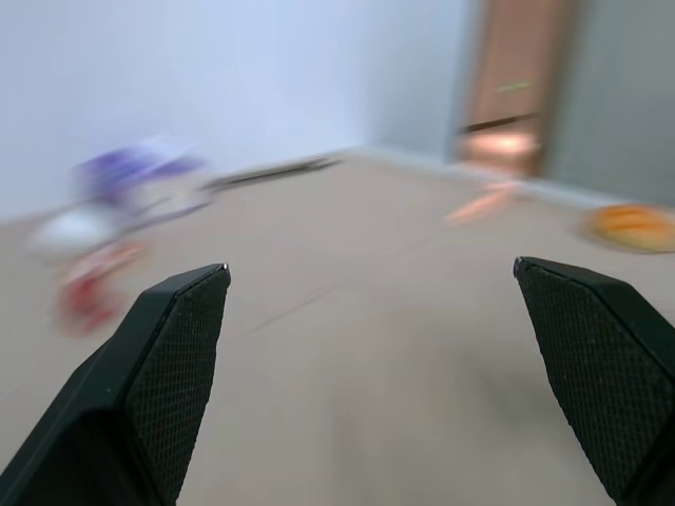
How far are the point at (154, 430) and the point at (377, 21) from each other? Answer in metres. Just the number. 0.911
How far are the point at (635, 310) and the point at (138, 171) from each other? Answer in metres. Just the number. 0.540
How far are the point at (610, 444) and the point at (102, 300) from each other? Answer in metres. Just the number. 0.382
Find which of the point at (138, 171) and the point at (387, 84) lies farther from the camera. point at (387, 84)
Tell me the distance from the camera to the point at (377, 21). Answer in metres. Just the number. 0.823
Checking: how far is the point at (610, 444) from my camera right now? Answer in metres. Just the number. 0.068
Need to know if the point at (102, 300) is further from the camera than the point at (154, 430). Yep
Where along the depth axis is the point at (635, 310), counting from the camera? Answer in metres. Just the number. 0.068
